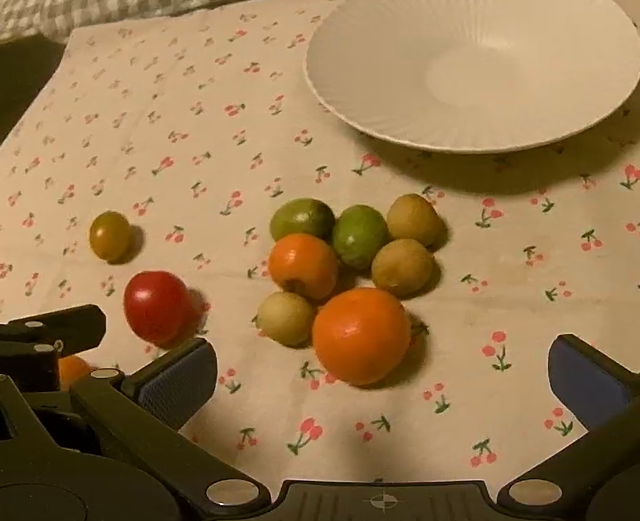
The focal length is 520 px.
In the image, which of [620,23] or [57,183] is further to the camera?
[57,183]

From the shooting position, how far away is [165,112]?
0.392 metres

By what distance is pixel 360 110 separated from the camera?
0.283m

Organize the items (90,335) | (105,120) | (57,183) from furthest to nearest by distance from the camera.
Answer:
1. (105,120)
2. (57,183)
3. (90,335)

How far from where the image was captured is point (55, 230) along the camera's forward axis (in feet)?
1.146

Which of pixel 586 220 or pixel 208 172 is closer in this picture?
pixel 586 220

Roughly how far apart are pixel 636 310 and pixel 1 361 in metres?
0.258

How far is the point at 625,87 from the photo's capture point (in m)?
0.234

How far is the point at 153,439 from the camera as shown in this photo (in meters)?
0.073

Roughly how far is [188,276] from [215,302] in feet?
0.092

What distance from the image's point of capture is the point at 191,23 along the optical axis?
1.535ft

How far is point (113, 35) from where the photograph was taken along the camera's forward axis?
1.626ft

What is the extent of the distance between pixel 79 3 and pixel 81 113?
19.4 cm

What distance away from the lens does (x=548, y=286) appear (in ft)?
0.746

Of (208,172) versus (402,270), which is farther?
(208,172)

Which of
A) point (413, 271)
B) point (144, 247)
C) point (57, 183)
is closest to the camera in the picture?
point (413, 271)

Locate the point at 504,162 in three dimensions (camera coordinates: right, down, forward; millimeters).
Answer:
(103, -54, 273)

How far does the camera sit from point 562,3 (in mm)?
300

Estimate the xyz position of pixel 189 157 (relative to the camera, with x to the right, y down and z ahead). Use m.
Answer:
(-0.093, -0.071, 0.352)

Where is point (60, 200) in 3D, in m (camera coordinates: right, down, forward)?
(-0.205, -0.042, 0.368)

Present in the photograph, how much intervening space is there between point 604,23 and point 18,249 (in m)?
0.452

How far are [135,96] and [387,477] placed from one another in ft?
1.213
